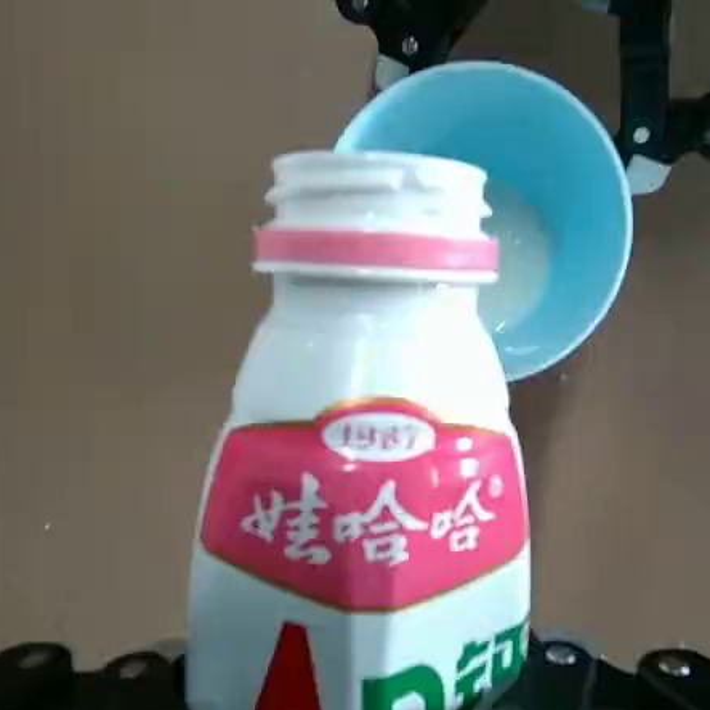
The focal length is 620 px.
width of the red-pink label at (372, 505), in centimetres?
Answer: 2.9 cm.
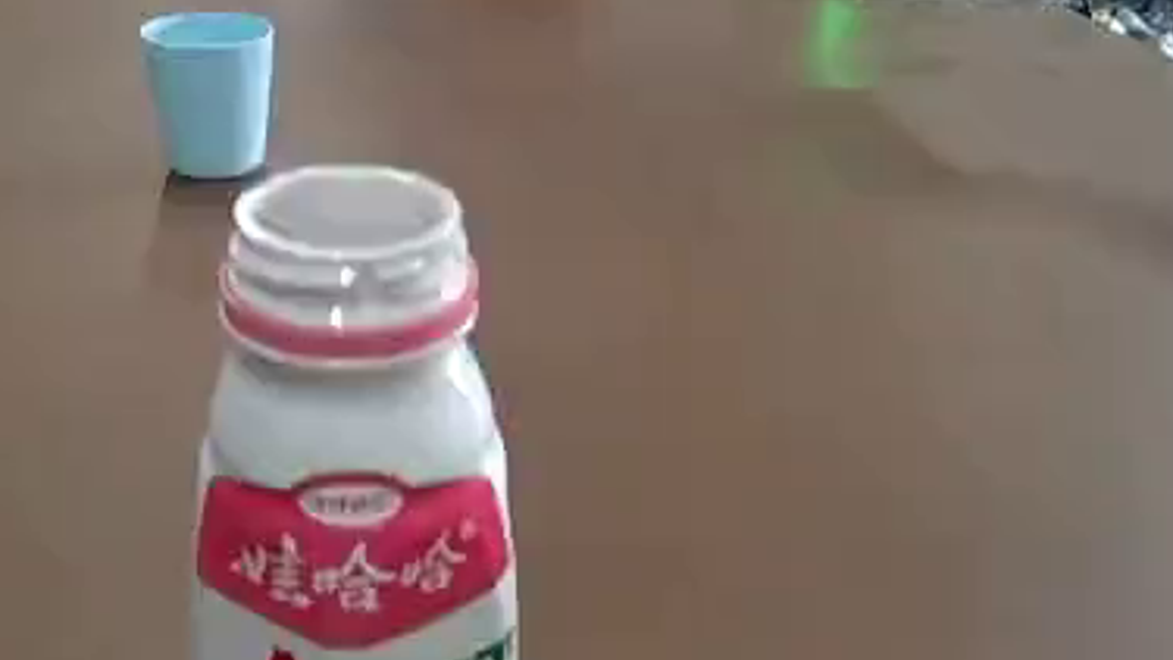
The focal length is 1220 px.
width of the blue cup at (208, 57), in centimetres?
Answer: 6.6 cm.
